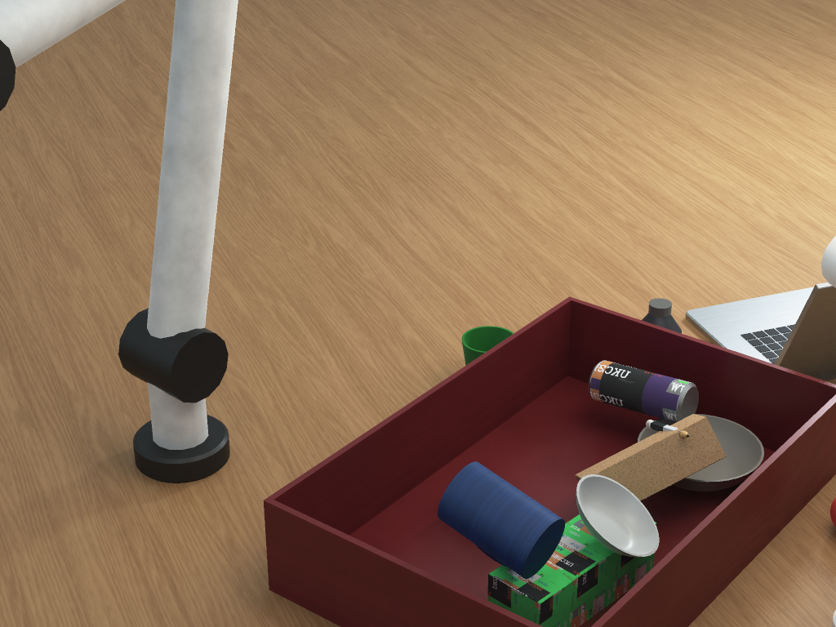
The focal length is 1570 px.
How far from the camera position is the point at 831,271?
142.2 centimetres

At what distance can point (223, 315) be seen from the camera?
7.612 ft

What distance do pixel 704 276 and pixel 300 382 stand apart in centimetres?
68.2

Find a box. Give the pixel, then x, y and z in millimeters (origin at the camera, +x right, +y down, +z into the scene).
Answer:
(662,458), at (281, 166, 1803)

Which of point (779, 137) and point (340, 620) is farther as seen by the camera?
point (779, 137)

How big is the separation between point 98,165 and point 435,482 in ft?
3.894

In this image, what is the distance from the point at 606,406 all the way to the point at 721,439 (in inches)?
6.83

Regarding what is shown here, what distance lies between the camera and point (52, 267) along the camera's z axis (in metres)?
2.466

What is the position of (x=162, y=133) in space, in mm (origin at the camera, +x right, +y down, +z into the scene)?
(-482, -340, 2970)

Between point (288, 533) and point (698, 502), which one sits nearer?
point (288, 533)

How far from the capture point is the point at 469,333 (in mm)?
2111

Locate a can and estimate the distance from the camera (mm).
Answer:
(642, 391), 1960 mm

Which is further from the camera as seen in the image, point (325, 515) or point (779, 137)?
point (779, 137)

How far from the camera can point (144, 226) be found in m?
2.599

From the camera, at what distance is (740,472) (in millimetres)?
1920

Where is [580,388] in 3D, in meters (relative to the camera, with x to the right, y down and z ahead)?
(0.219, 0.101, 2.123)

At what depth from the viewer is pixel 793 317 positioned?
227.7 cm

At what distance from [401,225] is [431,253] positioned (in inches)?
4.60

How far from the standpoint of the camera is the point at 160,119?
3.034 m
